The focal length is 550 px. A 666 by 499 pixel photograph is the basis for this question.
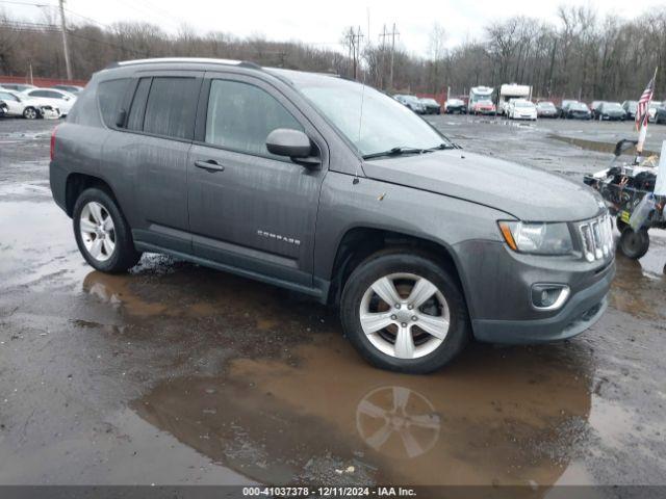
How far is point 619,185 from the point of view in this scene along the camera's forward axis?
664 centimetres

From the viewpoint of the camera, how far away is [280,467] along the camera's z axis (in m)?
2.67

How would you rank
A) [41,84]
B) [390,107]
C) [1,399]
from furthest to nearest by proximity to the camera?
[41,84] → [390,107] → [1,399]

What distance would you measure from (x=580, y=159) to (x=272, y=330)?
1469cm

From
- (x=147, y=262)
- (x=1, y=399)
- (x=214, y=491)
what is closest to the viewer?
(x=214, y=491)

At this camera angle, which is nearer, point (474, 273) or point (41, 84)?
point (474, 273)

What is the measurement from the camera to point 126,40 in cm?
6838

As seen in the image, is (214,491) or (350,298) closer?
(214,491)

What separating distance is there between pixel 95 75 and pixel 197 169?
1882mm

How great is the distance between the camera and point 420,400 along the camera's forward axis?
10.7ft

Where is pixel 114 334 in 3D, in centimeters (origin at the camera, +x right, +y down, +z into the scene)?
(-160, 62, 403)

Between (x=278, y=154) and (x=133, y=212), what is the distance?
1.75 metres

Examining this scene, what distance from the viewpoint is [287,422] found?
3.03 m

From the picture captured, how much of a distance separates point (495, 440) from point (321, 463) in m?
0.95

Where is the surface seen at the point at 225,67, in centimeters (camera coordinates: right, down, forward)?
(-83, -142, 427)

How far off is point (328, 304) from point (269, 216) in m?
0.75

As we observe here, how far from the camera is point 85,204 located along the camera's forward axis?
5094 mm

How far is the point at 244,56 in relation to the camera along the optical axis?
4253 centimetres

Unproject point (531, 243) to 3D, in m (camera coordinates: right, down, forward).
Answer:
(1.14, -0.03, 3.16)

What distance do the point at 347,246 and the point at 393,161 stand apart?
657mm

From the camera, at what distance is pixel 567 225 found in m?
3.25

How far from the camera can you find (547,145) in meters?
21.3

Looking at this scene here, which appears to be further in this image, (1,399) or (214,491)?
(1,399)
